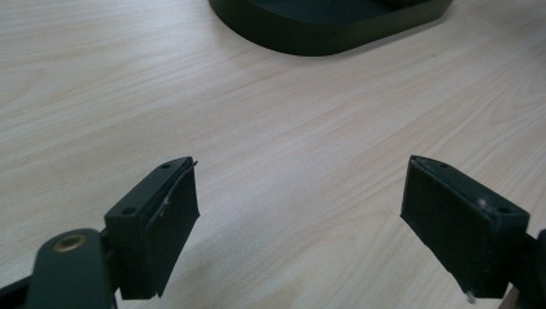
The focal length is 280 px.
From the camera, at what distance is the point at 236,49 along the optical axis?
21.2 centimetres

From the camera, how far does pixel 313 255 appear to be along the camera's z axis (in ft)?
0.472

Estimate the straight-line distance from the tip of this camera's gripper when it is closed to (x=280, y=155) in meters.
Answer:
0.058

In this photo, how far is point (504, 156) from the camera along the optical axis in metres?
0.209

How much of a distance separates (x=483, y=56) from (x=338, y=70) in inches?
6.84

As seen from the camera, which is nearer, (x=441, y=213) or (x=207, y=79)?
(x=441, y=213)

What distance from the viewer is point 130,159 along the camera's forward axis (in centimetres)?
15.1

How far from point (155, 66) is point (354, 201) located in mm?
157

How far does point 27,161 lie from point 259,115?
12.7 cm

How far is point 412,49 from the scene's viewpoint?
0.857 feet

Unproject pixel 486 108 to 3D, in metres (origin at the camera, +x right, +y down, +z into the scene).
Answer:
(0.181, -0.039, 0.236)

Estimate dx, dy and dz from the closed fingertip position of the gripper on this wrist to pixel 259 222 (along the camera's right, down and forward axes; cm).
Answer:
(-1.7, 2.8, 3.4)

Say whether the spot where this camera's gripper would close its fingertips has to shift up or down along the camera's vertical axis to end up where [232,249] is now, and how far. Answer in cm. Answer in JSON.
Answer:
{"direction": "down", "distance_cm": 3.9}

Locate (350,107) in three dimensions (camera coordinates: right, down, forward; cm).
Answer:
(5.7, -3.5, 20.5)

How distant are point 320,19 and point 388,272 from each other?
8.47 inches

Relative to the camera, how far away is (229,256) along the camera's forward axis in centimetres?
13.6

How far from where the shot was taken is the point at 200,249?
135 mm

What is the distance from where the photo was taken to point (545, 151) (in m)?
0.222

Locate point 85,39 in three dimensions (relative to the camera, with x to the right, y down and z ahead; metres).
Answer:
(-0.128, -0.079, 0.189)

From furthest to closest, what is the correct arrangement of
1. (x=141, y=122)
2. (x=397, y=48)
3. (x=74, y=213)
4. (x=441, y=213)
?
(x=397, y=48) → (x=141, y=122) → (x=74, y=213) → (x=441, y=213)

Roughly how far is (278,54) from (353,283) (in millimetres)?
168

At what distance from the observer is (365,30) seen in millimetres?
229

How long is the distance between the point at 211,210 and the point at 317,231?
2.26 inches

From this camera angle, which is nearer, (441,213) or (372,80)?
(441,213)

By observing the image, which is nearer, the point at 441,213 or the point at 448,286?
the point at 441,213

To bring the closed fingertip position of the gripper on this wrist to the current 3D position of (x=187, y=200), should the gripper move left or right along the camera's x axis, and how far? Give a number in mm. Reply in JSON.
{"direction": "left", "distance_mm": 38}

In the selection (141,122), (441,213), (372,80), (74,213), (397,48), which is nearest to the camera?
(441,213)
